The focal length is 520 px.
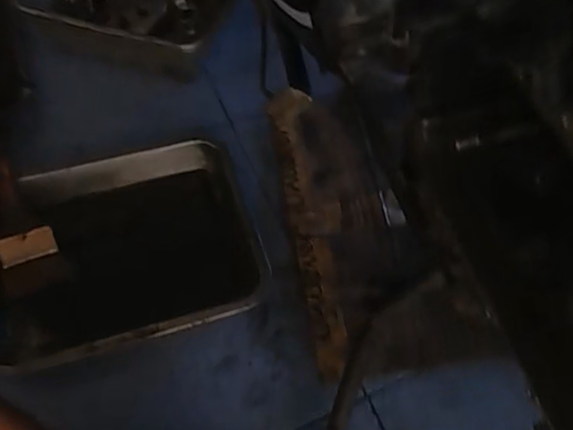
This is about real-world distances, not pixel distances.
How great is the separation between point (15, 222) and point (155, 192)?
0.164 metres

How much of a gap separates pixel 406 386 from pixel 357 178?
24.2cm

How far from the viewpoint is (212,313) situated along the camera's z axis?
54.2 cm

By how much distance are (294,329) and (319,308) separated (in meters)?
0.039

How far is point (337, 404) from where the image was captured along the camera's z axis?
504mm

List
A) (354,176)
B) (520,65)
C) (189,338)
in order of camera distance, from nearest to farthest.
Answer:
(520,65) < (189,338) < (354,176)

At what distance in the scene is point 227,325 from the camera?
58.3 cm

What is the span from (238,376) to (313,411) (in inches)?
3.45

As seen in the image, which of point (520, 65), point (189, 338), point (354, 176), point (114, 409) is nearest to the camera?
point (520, 65)

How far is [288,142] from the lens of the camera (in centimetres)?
72.5

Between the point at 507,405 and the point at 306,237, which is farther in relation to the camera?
the point at 306,237

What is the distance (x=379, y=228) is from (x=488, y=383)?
0.221m

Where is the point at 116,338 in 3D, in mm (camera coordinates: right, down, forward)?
(-170, 123, 523)

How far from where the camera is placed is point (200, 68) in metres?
0.739

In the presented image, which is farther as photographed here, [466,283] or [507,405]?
[507,405]

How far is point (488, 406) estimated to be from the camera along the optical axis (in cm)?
53.3

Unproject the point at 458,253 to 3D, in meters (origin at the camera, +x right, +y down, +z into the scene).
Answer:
(0.137, 0.031, 0.413)

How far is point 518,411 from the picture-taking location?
0.523 metres

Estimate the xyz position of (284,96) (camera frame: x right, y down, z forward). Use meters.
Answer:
(-0.001, -0.094, 0.415)

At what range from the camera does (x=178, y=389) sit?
0.544 meters

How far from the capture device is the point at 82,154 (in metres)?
0.645

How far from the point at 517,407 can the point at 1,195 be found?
2.009ft

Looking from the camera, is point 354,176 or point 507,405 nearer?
point 507,405
